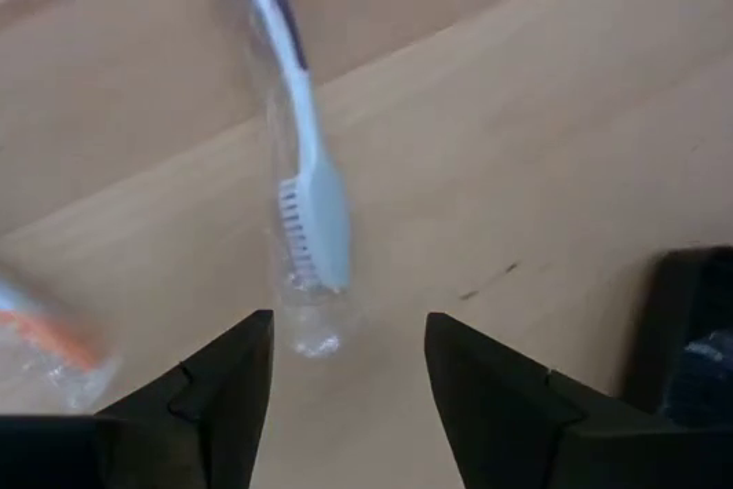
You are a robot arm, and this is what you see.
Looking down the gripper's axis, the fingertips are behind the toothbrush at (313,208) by 2.3 cm.
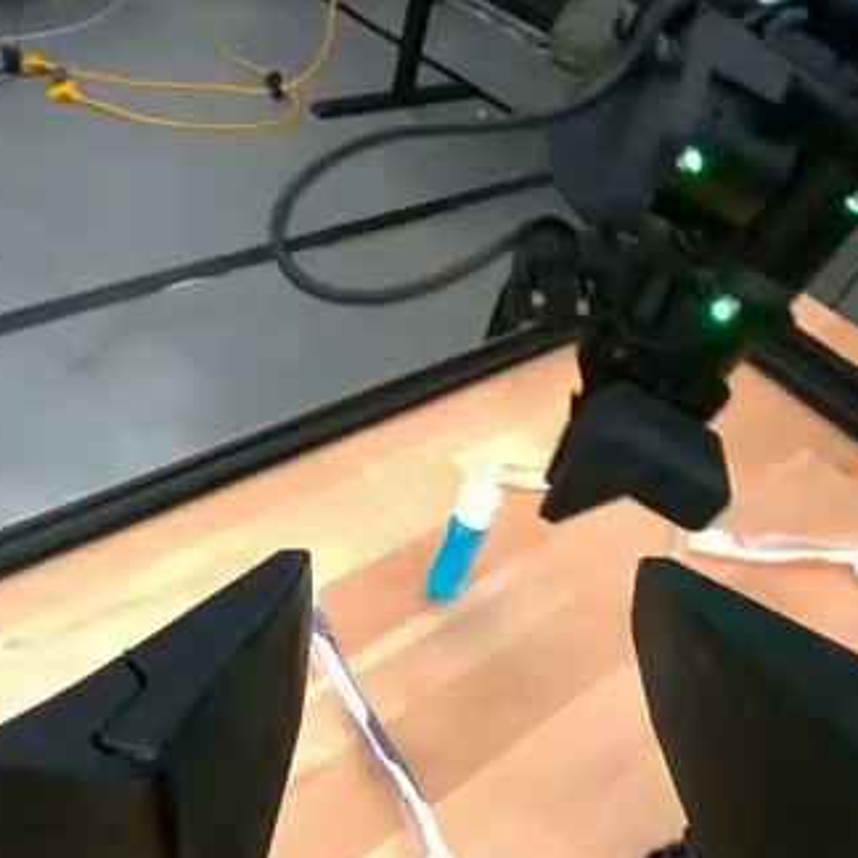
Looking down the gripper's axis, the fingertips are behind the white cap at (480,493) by 36.3 cm.
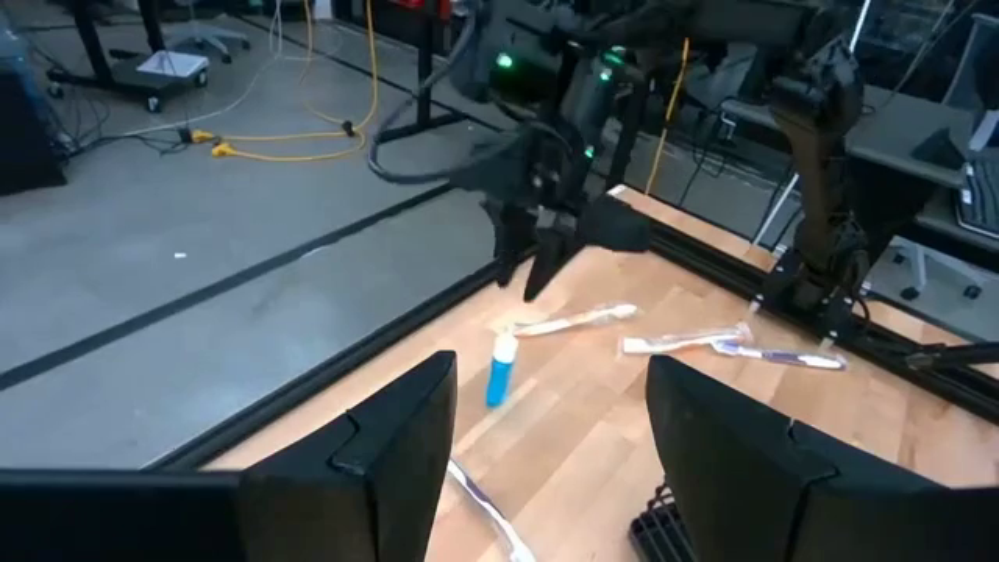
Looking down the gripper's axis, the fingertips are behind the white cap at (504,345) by 37.7 cm.
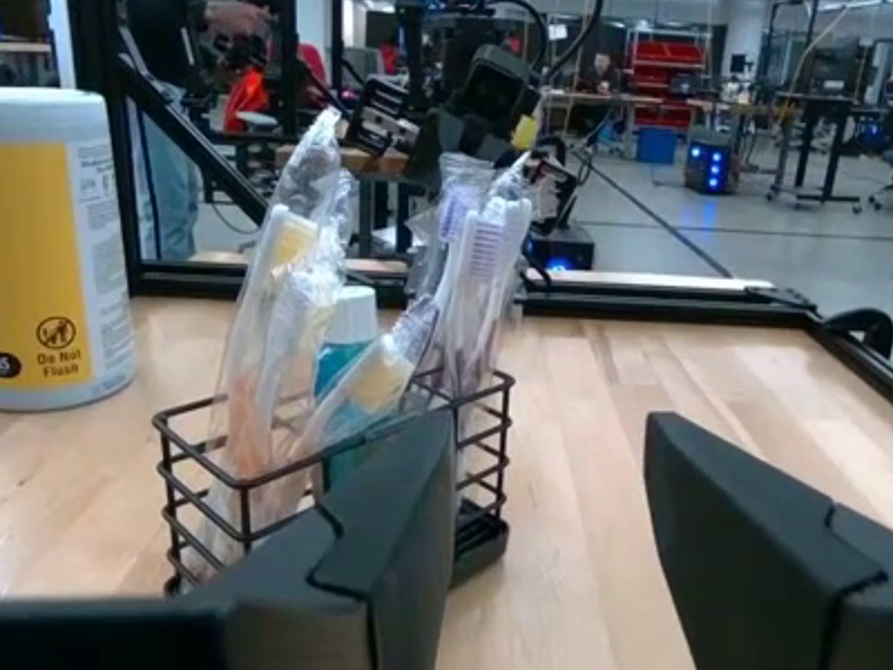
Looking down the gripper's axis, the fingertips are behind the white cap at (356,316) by 17.5 cm.
